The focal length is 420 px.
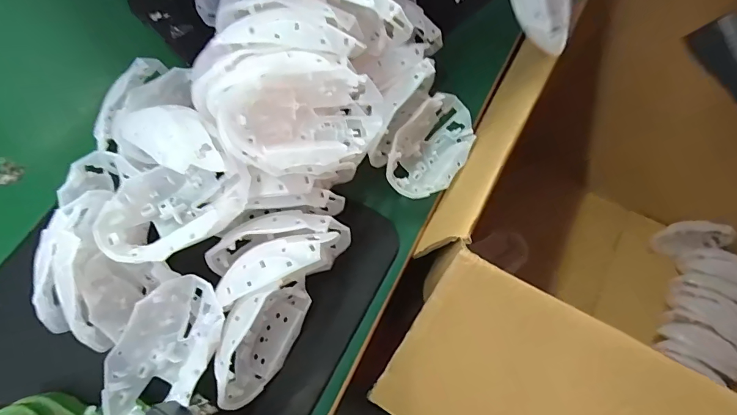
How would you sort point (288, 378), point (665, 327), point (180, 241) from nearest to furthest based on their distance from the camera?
point (180, 241), point (288, 378), point (665, 327)

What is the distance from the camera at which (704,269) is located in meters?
0.691

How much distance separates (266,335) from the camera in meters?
0.349

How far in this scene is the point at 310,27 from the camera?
305 mm

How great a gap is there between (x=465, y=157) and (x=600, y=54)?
1.038 feet

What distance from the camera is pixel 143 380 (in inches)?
12.24

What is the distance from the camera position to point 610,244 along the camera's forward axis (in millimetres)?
716

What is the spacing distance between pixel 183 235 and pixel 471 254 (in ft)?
0.683

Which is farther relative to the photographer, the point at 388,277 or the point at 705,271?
the point at 705,271

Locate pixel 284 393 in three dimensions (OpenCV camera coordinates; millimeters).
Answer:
(-71, 154, 344)

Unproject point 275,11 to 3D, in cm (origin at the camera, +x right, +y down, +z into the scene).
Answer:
(-6.8, -14.2, 29.9)

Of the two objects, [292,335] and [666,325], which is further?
[666,325]

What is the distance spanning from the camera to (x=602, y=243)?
2.352ft

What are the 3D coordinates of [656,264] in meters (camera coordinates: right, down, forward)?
(0.455, 0.091, 0.715)

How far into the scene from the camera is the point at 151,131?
0.950ft

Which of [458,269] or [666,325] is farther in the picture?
[666,325]

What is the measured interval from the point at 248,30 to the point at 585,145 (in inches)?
22.35

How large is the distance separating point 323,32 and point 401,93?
9.3 centimetres

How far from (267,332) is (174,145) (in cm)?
17.1

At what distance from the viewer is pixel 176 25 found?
18.58 inches

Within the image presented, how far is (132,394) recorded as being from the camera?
304mm

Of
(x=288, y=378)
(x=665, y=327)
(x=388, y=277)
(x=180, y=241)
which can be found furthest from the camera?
(x=665, y=327)

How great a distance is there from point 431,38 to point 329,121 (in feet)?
0.552
